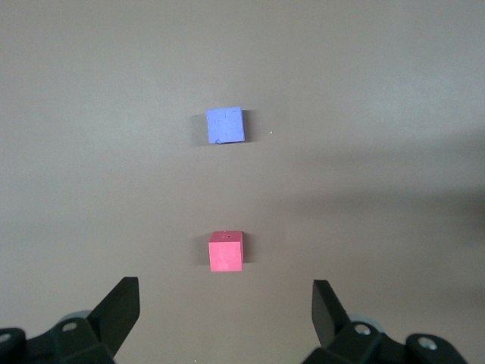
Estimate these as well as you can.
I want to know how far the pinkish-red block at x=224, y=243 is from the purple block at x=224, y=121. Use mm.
About 221 millimeters, straight-line.
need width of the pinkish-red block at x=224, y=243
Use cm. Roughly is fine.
It's about 6 centimeters across.
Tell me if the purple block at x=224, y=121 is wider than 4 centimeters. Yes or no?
yes
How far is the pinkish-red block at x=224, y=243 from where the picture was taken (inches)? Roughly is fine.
About 22 inches from the camera.
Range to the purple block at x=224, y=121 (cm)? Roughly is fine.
Maybe 51 centimeters.
